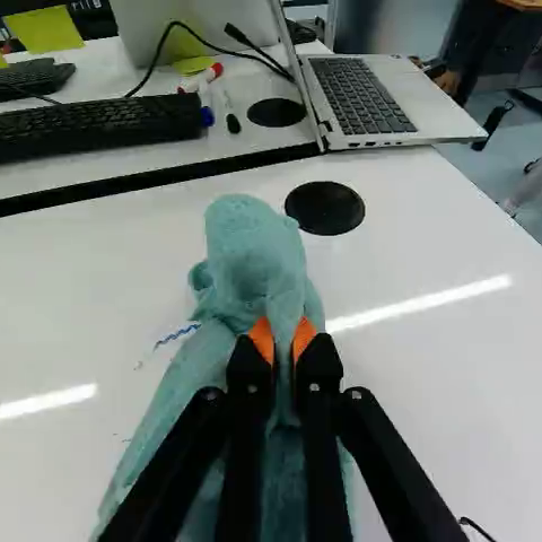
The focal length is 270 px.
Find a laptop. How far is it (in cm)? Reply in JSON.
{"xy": [366, 99], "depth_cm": 40.9}
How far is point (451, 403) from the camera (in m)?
0.187
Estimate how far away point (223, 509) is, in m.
0.082
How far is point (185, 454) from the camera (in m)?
0.098
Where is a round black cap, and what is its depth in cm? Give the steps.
Location: (325, 207)
Opposite edges: (285, 208), (365, 208)
Apparent size = 365 − 285 = 80 px
Actual size ≈ 8.9 cm
Distance = focal length × actual size ÷ apparent size = 270 × 8.9 ÷ 80 = 30.0 cm
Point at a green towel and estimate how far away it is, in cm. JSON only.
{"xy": [254, 254], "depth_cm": 15.3}
